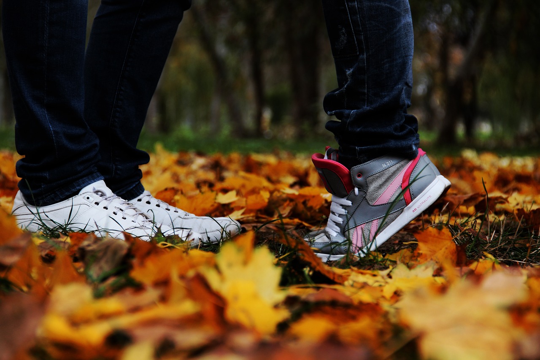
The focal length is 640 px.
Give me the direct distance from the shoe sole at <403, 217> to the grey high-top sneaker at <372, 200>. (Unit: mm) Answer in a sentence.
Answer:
The distance from the shoe sole at <403, 217> to the grey high-top sneaker at <372, 200> is 54mm.
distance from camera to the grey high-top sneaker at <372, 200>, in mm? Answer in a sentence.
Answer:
The grey high-top sneaker at <372, 200> is at a depth of 951mm.
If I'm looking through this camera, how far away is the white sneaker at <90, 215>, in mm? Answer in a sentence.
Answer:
From where the picture was taken, the white sneaker at <90, 215> is about 966mm away.
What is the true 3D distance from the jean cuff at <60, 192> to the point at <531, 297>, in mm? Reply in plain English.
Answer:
Straight-line distance, the jean cuff at <60, 192> to the point at <531, 297>: 680mm.
